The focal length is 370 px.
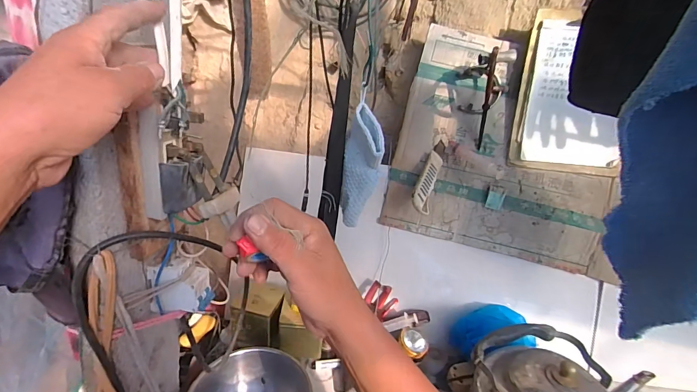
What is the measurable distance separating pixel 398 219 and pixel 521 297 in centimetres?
42.7

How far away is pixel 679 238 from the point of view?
0.533ft

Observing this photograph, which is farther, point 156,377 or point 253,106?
point 253,106

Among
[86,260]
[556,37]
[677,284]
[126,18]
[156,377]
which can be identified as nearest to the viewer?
[677,284]

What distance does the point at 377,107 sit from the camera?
0.898 metres

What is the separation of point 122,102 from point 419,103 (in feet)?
2.089

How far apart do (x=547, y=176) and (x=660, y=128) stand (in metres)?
0.702

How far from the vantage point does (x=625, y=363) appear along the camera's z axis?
35.07 inches

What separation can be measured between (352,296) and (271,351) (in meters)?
0.430

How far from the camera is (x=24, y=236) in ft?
1.177

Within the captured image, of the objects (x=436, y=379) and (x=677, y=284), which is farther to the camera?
(x=436, y=379)

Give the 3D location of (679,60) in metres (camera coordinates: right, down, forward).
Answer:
(0.120, -0.049, 0.133)

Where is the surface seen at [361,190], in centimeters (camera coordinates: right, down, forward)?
(1.8, -0.8, 49.8)

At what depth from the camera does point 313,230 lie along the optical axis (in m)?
0.325

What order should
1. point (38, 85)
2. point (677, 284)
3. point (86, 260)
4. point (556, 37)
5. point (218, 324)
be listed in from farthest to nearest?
point (218, 324) > point (556, 37) > point (86, 260) > point (38, 85) > point (677, 284)

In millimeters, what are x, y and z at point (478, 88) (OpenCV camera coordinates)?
(276, -229, 776)

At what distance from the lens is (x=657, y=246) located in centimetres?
17.1

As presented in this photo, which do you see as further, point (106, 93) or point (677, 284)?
point (106, 93)

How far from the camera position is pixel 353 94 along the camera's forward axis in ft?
2.747

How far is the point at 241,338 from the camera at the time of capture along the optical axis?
745mm

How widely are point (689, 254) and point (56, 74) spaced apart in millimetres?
338

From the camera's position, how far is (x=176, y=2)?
1.047ft

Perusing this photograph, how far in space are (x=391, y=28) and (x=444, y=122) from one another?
0.844 ft
